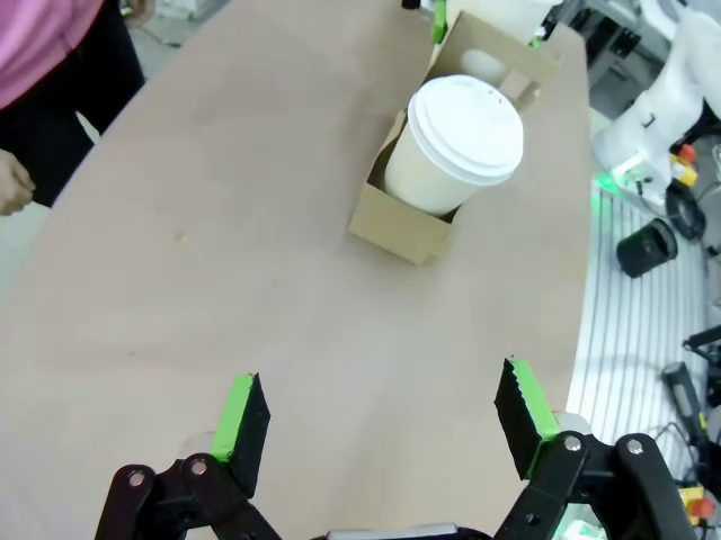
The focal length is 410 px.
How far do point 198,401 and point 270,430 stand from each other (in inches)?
2.74

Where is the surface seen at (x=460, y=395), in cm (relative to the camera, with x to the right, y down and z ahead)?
(9.7, 11.6, 37.9)

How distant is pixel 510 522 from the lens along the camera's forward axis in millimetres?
66

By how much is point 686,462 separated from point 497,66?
784 mm

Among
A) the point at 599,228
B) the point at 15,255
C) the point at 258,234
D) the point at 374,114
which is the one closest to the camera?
the point at 258,234

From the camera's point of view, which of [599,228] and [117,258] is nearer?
[117,258]

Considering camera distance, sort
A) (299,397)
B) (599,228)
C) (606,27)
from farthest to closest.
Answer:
(606,27) → (599,228) → (299,397)

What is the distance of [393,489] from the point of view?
0.335 metres

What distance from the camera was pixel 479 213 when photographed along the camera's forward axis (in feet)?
1.502

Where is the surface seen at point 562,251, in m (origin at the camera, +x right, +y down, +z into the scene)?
(0.251, -0.031, 0.465)

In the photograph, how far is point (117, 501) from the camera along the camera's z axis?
7.6 cm

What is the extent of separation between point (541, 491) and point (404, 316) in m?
0.325

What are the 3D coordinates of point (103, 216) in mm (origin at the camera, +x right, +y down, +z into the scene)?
(-274, -63, 373)

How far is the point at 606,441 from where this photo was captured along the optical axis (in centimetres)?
53.6

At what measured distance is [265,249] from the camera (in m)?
0.395

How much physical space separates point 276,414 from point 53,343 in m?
0.236

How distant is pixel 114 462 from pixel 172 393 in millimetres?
91

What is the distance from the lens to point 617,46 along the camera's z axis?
54.13 inches

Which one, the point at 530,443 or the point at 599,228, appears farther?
the point at 599,228

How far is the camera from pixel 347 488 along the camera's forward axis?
1.080 feet

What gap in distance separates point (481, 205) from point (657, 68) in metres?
3.353

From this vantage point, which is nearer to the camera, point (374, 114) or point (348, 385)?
point (348, 385)

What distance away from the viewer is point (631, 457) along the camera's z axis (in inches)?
3.06
